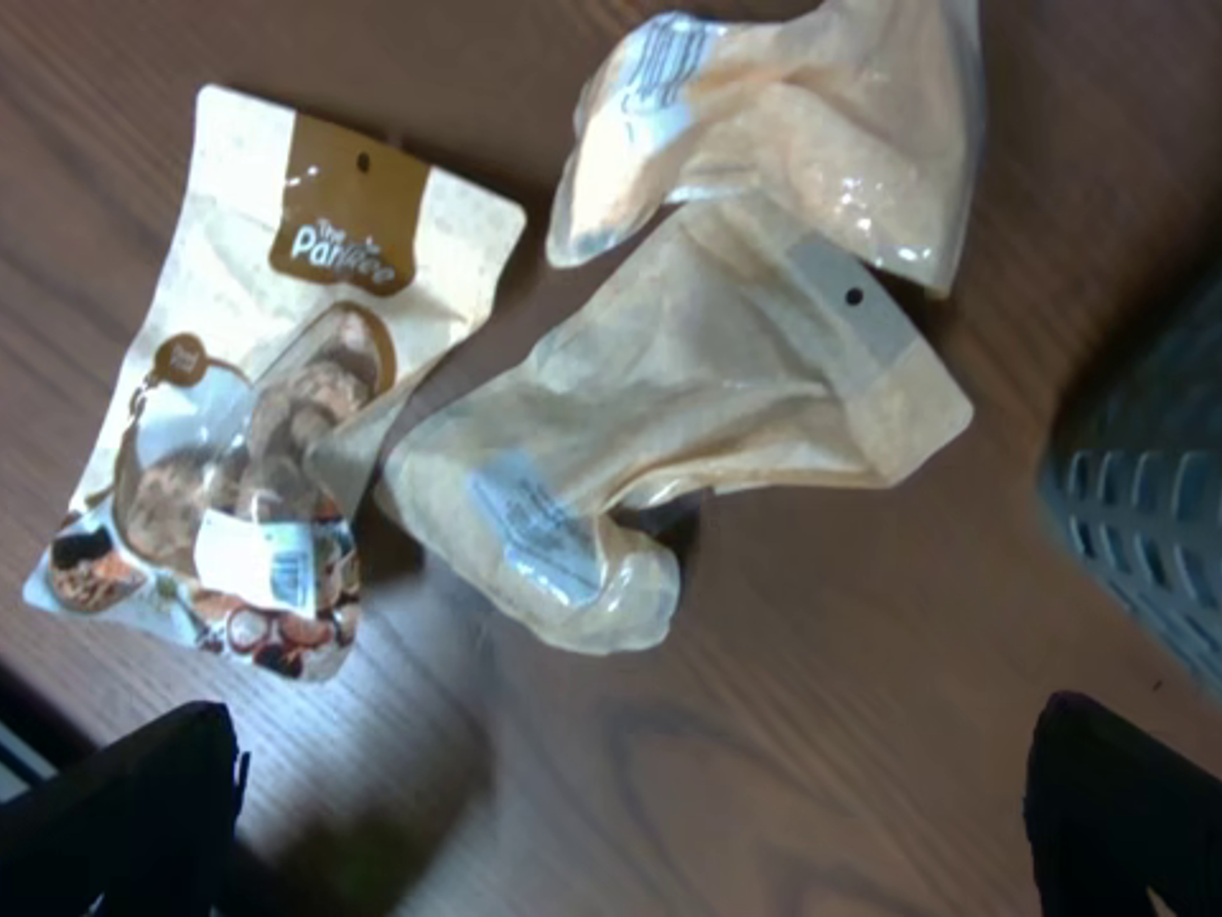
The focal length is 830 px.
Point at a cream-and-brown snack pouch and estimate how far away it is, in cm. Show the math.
Pixel: (342, 245)
Edges: (188, 646), (369, 137)
Size in the image = √((369 − 188)² + (646 − 137)²) = 540 px
Actual size ≈ 22.3 cm
Depth = focal length × actual size / size in the image = 830 × 22.3 / 540 = 34.3 cm
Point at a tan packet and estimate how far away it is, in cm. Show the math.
Pixel: (818, 110)
Edges: (576, 120), (975, 147)
Size in the image = √((975 − 576)² + (147 − 120)²) = 400 px
Actual size ≈ 15.7 cm
Depth = focal length × actual size / size in the image = 830 × 15.7 / 400 = 32.6 cm
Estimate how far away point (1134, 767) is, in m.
0.075
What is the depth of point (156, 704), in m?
0.371
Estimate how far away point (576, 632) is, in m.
0.326
